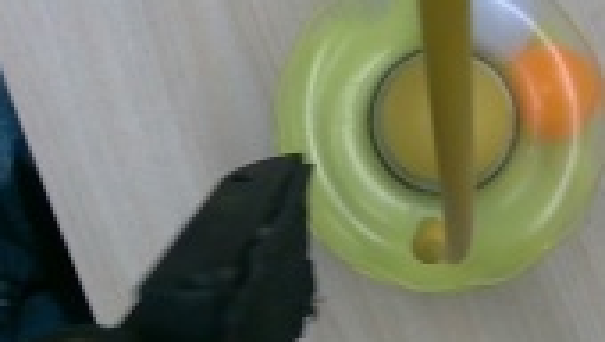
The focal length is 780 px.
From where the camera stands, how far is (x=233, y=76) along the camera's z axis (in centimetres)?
25.0

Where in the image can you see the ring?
(443, 140)

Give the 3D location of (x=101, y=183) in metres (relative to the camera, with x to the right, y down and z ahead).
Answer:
(-0.060, 0.004, 0.253)

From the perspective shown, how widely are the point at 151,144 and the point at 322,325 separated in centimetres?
7.7

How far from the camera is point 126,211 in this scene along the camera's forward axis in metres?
0.25

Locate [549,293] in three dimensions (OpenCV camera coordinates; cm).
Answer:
(7.8, 3.9, 23.6)

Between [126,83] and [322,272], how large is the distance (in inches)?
3.33

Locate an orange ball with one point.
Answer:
[553, 90]

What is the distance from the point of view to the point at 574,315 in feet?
0.77

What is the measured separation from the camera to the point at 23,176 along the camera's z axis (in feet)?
1.02

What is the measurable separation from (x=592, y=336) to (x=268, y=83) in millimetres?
130

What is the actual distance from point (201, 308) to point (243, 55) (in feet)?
0.61

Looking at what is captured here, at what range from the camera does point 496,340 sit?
0.24 metres

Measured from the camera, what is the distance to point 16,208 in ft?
1.02

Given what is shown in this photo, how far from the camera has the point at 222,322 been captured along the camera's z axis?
72 mm

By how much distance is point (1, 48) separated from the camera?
258 millimetres
